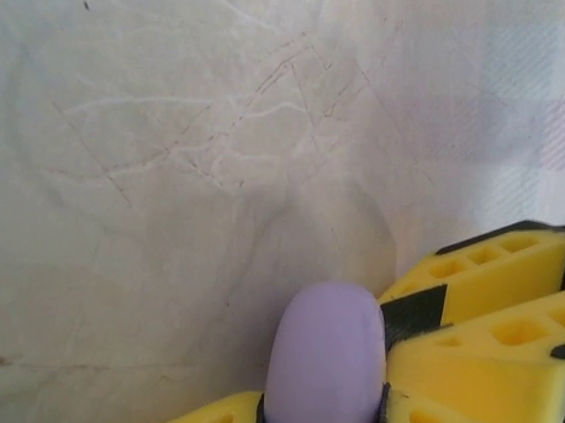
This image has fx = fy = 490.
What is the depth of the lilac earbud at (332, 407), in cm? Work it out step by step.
True size: about 1.8 cm
Edge pixels: (264, 402), (377, 411)
Apparent size = sqrt((377 - 264)^2 + (411 - 402)^2) = 113 px
Distance from the camera = focal length * true size / apparent size = 490 * 1.8 / 113 = 7.8 cm
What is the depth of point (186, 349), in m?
0.09
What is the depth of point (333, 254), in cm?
12.2
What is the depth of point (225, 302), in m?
0.09
